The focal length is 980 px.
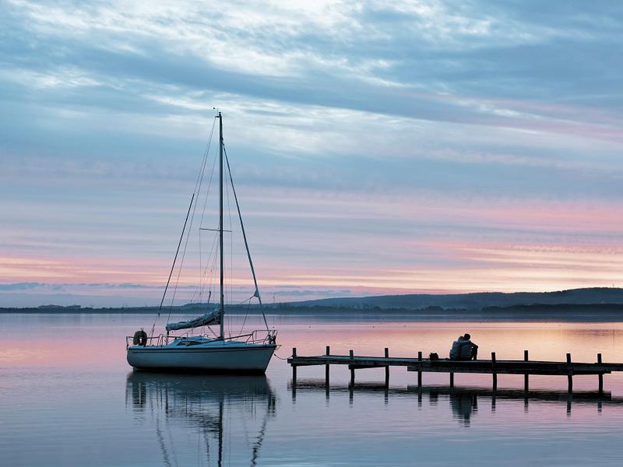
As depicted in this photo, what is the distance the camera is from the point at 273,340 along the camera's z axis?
54.9m

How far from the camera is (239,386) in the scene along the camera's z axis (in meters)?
49.4

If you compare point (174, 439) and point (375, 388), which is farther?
point (375, 388)

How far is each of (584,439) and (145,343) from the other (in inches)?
1340

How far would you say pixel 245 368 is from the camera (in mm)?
53844

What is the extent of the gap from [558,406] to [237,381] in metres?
18.6

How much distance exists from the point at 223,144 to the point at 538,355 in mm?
35193

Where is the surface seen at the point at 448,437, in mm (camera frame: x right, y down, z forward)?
(4299, 6368, 30578)

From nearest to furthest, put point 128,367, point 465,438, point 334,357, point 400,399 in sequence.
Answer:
point 465,438
point 400,399
point 334,357
point 128,367

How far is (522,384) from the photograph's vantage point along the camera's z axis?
2013 inches

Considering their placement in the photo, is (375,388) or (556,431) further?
(375,388)

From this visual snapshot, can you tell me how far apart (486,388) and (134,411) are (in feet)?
60.0

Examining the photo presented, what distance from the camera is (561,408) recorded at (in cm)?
3891

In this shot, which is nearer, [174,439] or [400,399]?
[174,439]

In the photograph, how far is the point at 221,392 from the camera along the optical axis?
46.2 meters

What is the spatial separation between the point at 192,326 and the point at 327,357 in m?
11.3

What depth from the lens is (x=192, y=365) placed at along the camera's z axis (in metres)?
54.5

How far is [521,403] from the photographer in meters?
40.8

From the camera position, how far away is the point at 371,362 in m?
48.8

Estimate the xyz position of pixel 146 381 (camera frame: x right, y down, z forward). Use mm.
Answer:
(-8880, 7988, 52719)

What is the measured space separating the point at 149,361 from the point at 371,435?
28101 mm

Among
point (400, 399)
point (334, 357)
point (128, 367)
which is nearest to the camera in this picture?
point (400, 399)

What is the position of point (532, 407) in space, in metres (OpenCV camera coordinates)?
(8.84, 6.97, 39.19)
